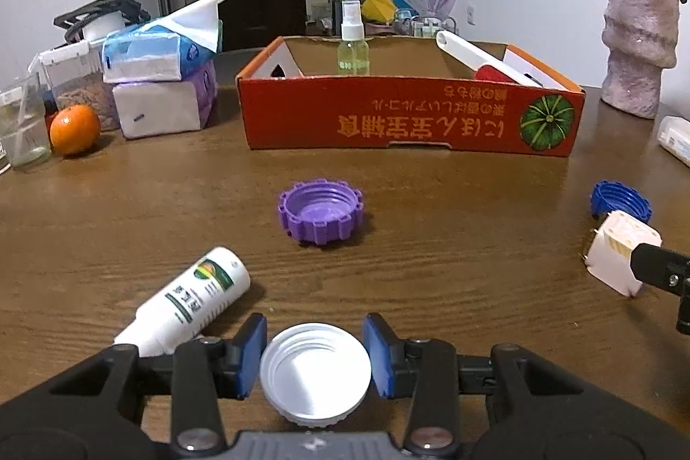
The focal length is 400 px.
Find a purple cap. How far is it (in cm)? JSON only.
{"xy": [328, 216], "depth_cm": 25.9}
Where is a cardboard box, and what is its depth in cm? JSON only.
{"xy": [420, 95], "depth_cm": 32.3}
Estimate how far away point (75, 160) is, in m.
0.40
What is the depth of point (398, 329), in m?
0.20
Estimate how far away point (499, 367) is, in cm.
8.4
